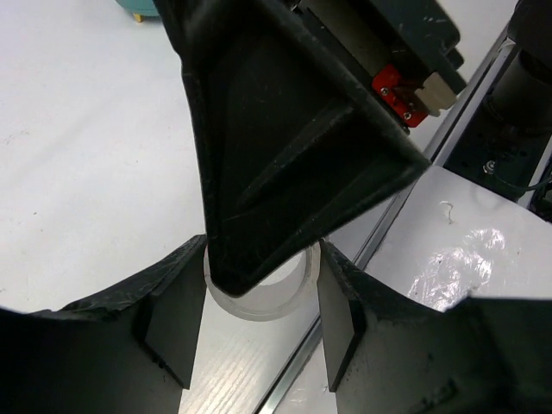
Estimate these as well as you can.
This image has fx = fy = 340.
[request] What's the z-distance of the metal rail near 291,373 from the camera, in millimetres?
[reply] Approx. 252 mm.
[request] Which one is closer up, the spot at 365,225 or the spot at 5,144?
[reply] The spot at 365,225.
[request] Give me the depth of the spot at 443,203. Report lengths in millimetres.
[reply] Approx. 305 mm.
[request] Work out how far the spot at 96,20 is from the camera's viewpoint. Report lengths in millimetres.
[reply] Approx. 473 mm.
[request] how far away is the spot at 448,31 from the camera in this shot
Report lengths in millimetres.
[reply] Approx. 80 mm.
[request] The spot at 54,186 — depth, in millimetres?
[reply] Approx. 345 mm.
